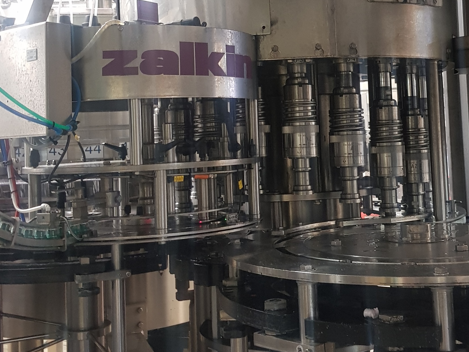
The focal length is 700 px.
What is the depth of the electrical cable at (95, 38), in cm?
164.0
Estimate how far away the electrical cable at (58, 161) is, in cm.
157.0
